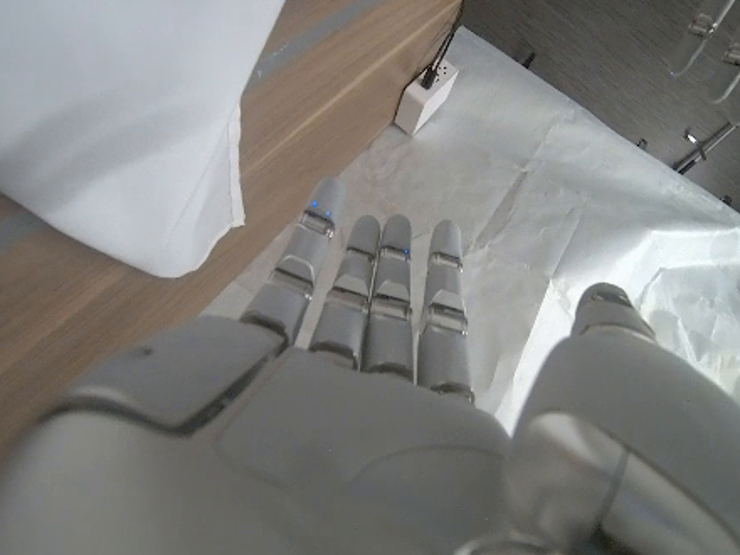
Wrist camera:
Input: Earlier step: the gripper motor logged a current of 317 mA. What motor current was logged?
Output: The logged motor current was 317 mA.
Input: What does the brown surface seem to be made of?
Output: Wood or wood-look laminate
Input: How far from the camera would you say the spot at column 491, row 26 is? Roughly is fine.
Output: 1678 millimetres
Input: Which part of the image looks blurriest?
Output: The close foreground at the bottom
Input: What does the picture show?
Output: A grey robotic hand with its fingers extended is seen near a brown wood-grain surface, with white cloth-like material at the upper left and a crinkled pale sheet below.
